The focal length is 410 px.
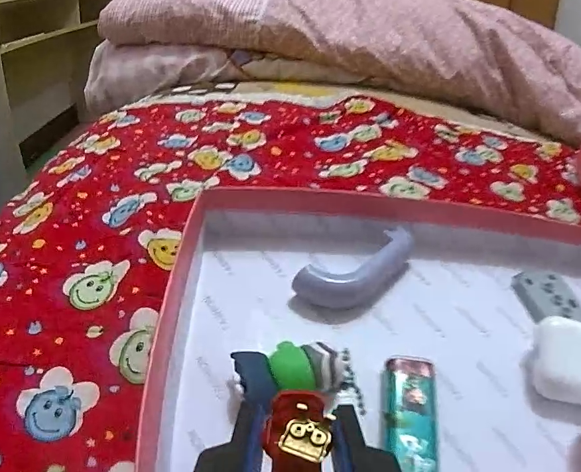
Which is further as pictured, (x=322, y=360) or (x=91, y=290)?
(x=91, y=290)

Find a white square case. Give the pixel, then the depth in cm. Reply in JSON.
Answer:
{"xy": [568, 359], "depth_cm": 15.7}

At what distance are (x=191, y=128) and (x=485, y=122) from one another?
48.1 centimetres

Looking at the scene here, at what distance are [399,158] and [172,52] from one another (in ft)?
1.630

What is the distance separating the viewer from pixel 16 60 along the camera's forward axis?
1.135 meters

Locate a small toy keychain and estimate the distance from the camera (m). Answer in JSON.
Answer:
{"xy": [300, 442], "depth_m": 0.104}

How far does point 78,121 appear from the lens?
1.945 m

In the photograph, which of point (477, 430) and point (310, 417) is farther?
point (477, 430)

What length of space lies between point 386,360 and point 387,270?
4.8 cm

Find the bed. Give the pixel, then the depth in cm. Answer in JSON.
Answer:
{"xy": [58, 230], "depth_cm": 24.8}

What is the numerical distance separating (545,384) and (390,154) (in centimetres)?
24.7

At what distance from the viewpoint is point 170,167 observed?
32.8 cm

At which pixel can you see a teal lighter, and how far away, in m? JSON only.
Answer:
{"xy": [410, 419], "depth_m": 0.145}

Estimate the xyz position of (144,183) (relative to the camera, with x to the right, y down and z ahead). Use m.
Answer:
(-0.113, -0.044, 0.304)

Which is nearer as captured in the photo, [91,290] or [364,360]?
[364,360]

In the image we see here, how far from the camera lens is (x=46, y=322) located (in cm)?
18.2

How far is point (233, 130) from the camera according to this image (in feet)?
1.330

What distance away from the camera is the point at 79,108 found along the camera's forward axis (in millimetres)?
1892

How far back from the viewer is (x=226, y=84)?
2.106 ft

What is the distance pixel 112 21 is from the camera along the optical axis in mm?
626

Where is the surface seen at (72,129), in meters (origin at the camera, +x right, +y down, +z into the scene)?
(-1.118, -0.600, 1.866)
